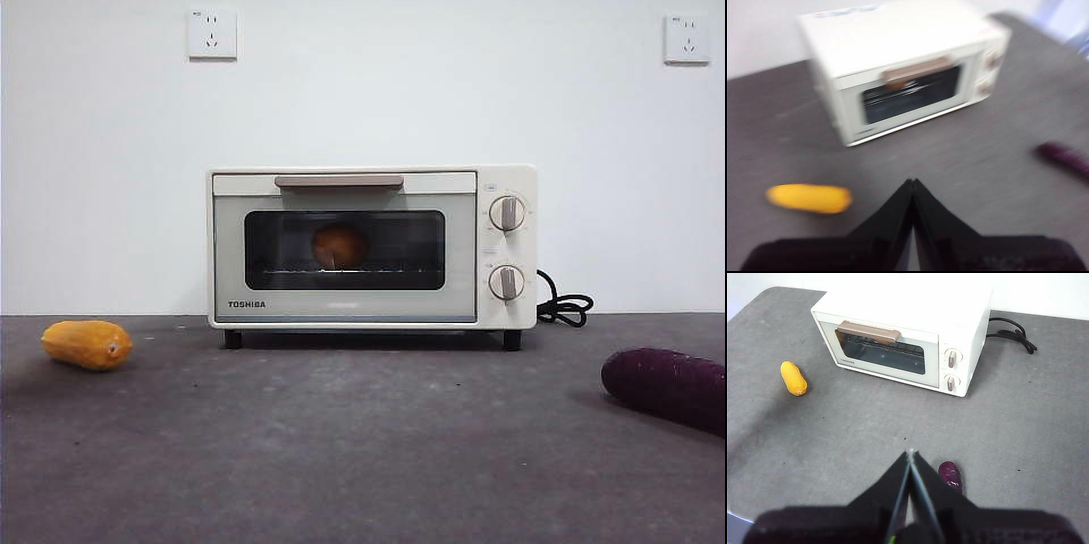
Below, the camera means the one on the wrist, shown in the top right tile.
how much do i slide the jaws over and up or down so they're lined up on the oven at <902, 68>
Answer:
1.8 cm left, then 2.7 cm up.
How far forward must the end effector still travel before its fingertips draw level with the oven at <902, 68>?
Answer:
Around 33.4 cm.
